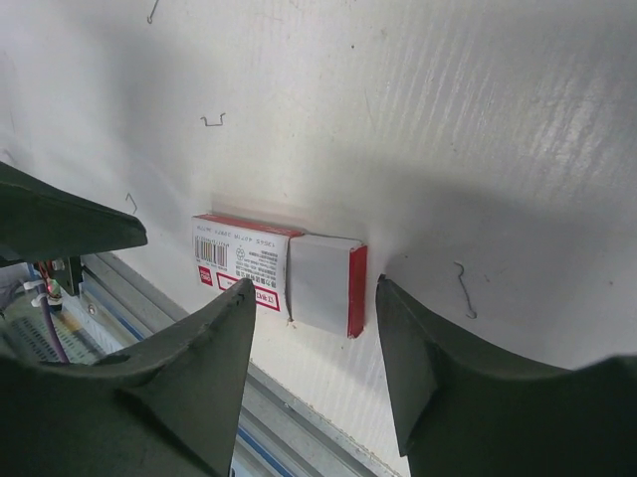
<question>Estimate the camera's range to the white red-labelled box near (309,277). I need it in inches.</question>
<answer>Approximately 6.2 in</answer>
